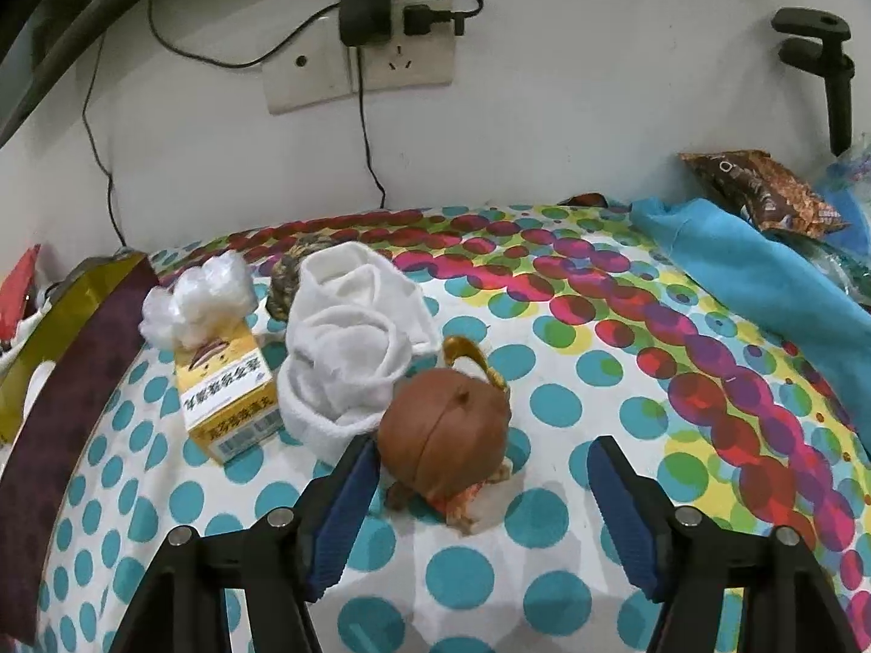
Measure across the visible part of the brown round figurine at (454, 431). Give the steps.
Real size: about 3.5 cm
Endpoints: (386, 410), (506, 447)
Size in the image = sqrt((506 - 386)^2 + (447 - 410)^2) = 126 px
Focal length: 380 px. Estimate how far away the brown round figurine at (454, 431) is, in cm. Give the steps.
Depth = focal length * real size / size in the image = 380 * 3.5 / 126 = 10.6 cm
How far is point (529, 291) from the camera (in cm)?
21.9
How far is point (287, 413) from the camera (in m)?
0.114
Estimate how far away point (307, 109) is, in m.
0.245
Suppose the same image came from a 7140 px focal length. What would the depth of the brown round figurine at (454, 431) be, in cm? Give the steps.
Depth = focal length * real size / size in the image = 7140 * 3.5 / 126 = 198.3 cm
